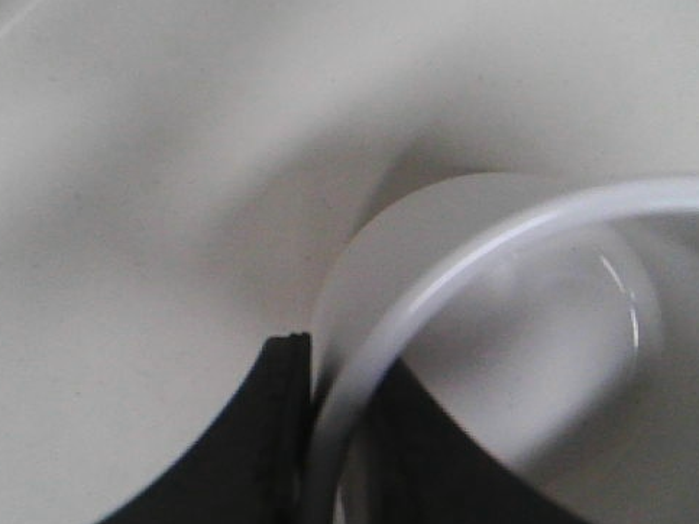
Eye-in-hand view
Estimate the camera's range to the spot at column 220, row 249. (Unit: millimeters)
176 mm
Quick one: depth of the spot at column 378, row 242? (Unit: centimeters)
15.8 cm
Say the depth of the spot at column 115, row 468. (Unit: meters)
0.177 m
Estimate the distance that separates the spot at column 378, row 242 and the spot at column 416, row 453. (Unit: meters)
0.079 m
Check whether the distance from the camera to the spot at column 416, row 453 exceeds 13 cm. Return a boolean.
false
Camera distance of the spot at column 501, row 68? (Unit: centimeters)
18.0 cm
